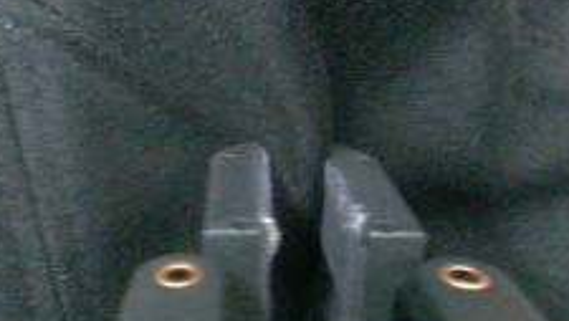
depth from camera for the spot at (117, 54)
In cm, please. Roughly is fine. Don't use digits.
eleven centimetres
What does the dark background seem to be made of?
It seems to be made of fabric.
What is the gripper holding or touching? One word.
Fabric
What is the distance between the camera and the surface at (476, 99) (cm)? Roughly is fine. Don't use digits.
thirteen centimetres
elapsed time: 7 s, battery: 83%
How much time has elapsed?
The elapsed time is 7 seconds.
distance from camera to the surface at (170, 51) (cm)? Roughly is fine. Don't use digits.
eleven centimetres
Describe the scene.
A gripper with two dark grey jaws reaches in from the bottom of the view, with a brass-coloured ring on either side. Behind it, dark, creased material fills the rest of the blurry, grainy picture.
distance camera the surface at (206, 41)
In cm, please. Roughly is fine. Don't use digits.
eleven centimetres
